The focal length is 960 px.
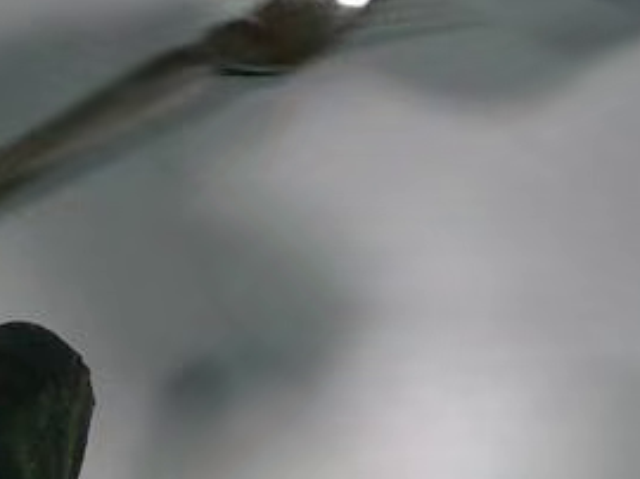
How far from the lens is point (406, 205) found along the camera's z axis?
190 millimetres

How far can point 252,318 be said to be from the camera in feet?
0.567

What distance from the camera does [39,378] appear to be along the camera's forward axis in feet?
0.289

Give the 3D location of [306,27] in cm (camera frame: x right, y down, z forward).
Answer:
(-0.3, -4.8, 22.4)

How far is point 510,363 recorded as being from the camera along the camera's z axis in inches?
6.50

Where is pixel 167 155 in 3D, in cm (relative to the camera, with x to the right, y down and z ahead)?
(-3.1, -1.7, 19.9)

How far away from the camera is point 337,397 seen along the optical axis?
0.162m

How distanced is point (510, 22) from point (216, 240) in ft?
0.298

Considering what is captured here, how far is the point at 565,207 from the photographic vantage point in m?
0.188

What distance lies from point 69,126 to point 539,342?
0.106 metres

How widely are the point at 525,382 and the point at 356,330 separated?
0.030 metres

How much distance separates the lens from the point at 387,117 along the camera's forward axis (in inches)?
8.10

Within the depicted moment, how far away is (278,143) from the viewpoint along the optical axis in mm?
201

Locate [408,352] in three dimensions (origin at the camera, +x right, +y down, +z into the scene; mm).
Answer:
(15, 20, 168)

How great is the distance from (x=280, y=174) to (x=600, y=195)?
0.208 ft

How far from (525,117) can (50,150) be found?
99mm

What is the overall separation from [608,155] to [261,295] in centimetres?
7.7

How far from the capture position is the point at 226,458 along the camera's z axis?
155mm
